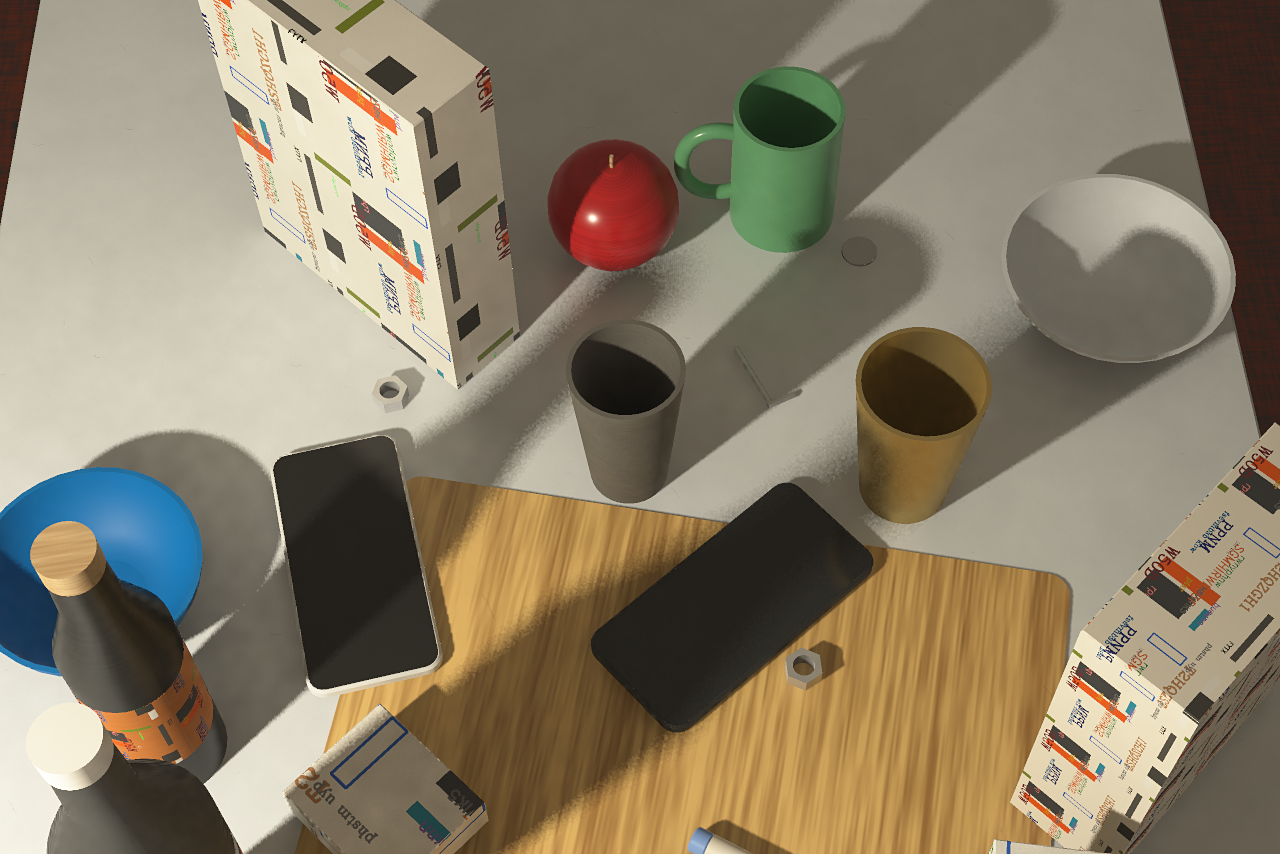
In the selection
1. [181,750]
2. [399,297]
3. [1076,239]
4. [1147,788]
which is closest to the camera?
[1147,788]

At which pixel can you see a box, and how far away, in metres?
[1165,669], 0.865 metres

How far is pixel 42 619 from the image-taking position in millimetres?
1120

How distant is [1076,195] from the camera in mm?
1245

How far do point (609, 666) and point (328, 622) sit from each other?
0.534 feet

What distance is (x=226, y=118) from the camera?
4.337ft

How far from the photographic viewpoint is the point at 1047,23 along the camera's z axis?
1358 mm

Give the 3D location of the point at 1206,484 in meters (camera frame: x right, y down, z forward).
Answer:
(0.338, 0.034, 1.163)

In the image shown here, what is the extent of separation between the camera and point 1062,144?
130.1 cm

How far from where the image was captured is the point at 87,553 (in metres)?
0.886

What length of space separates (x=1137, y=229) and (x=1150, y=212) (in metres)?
0.013

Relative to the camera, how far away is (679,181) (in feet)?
4.061

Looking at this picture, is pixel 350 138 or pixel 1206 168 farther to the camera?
pixel 1206 168

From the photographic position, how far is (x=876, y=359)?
109.1cm

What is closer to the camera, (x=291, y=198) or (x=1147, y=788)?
(x=1147, y=788)

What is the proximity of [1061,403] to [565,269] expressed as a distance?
32.3 cm

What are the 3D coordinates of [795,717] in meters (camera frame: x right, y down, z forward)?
(0.087, 0.162, 1.087)

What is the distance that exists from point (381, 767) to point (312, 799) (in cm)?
4.0
